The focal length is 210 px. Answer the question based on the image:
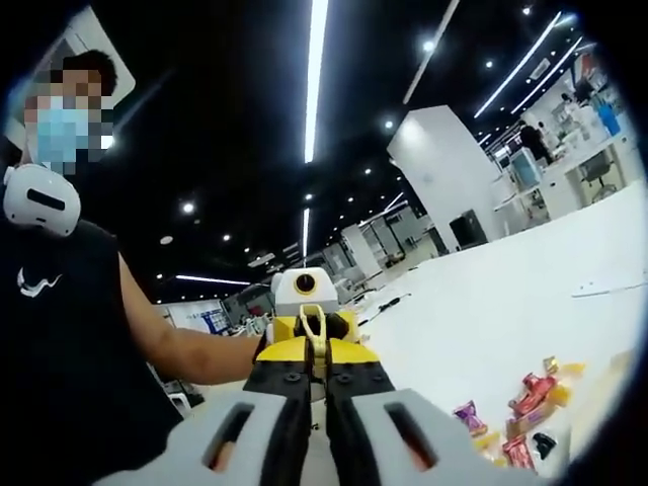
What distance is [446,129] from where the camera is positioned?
96.42 inches

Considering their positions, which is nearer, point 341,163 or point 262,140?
point 262,140

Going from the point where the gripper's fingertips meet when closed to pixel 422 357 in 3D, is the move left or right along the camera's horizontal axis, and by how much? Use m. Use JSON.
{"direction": "right", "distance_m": 0.277}

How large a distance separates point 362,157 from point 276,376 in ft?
12.80

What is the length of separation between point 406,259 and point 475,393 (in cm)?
494.9

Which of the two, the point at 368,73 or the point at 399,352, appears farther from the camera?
the point at 368,73

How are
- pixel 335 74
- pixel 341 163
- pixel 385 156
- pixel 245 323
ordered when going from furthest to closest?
pixel 245 323 → pixel 385 156 → pixel 341 163 → pixel 335 74

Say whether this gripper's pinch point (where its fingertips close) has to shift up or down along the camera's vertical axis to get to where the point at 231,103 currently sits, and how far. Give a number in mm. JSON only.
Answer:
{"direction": "up", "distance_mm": 1450}

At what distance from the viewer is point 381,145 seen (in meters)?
3.38

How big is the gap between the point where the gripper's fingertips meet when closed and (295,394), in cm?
6.9

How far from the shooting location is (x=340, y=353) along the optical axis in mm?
94

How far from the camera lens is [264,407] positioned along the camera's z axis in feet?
0.17

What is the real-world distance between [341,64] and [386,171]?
2.95 metres

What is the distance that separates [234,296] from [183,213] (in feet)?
9.71

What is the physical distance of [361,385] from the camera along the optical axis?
2.66 inches

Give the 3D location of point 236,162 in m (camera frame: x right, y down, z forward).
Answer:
(-1.070, -1.064, 2.425)

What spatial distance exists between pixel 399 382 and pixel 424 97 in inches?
148.78

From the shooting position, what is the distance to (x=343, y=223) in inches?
205.52

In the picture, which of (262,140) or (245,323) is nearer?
(262,140)

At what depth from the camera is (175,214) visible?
2629 millimetres

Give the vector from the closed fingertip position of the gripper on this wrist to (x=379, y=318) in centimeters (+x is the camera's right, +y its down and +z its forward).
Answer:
(30.3, 33.3, 94.0)

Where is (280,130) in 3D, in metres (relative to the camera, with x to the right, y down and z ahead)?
(-0.475, -1.396, 2.272)

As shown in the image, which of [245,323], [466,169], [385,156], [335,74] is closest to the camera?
[335,74]

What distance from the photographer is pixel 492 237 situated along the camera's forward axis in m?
2.14

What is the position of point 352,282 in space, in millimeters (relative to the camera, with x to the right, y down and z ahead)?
(777, 889, 5040)

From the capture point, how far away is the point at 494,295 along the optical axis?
52.0 cm

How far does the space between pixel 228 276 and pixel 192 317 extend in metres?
1.80
